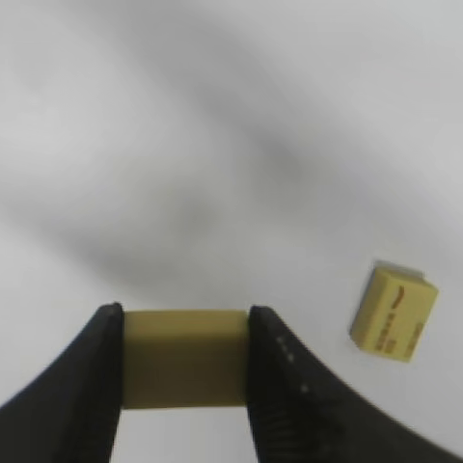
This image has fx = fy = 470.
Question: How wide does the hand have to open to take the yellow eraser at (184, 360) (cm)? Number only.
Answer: 2.8

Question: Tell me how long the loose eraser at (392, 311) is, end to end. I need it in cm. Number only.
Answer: 3.6

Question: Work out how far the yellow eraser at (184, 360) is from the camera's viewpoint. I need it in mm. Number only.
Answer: 110

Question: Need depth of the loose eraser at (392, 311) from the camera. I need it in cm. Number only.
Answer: 18.0

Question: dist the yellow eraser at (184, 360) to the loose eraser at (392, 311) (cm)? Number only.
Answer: 10.6

